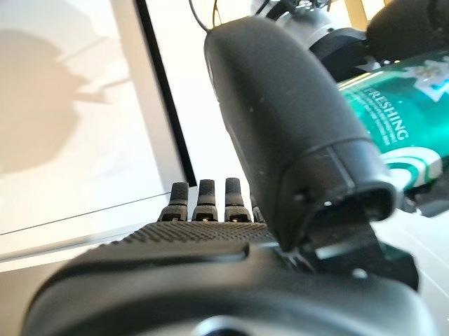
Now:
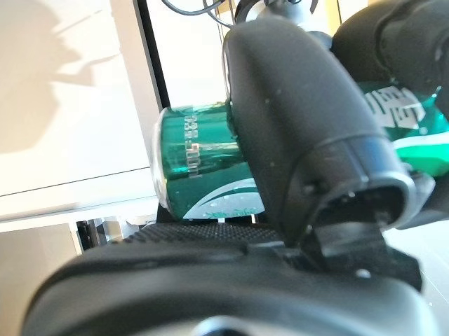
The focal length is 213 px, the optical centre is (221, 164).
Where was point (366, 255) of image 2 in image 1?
on the gripper
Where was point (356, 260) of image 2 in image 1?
on the gripper
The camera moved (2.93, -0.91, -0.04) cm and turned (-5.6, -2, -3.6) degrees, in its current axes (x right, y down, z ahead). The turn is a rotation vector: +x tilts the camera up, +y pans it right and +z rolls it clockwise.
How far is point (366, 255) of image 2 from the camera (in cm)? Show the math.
Same point in image 1: it moves with the camera, so can't triangulate
Depth: about 5.2 cm
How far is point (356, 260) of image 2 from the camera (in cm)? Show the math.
Same point in image 1: it moves with the camera, so can't triangulate
Depth: about 5.2 cm
